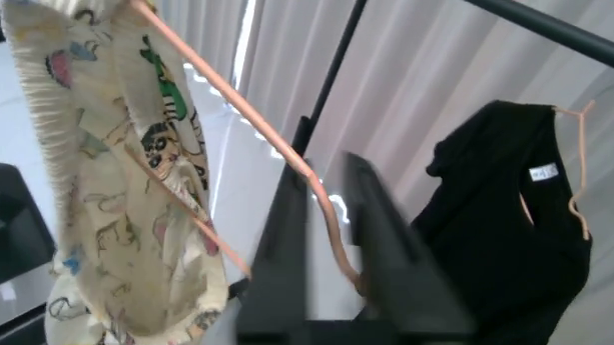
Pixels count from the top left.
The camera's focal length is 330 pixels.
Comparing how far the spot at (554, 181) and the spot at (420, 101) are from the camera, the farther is the spot at (420, 101).
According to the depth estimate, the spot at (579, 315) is 969mm from the camera.
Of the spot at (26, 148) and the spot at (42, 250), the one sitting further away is the spot at (26, 148).
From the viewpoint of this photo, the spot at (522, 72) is 867mm away.
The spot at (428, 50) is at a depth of 1025mm.
